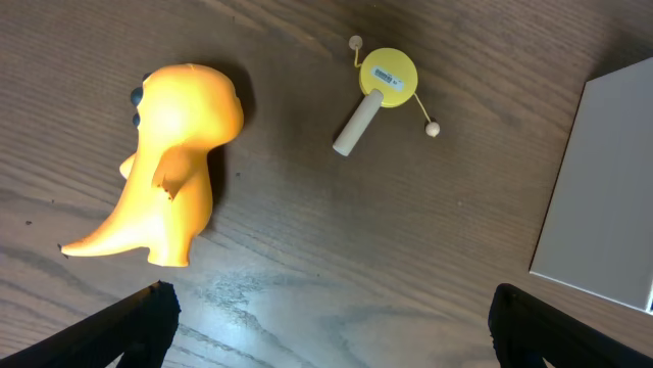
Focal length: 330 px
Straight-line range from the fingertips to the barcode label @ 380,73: 225 mm.
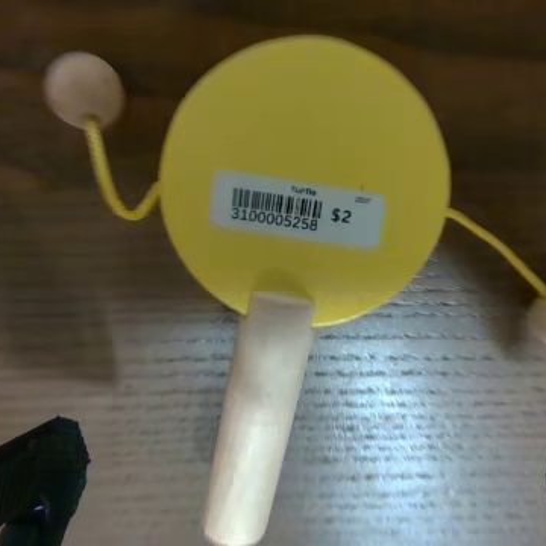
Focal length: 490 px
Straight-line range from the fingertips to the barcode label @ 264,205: 47 mm.
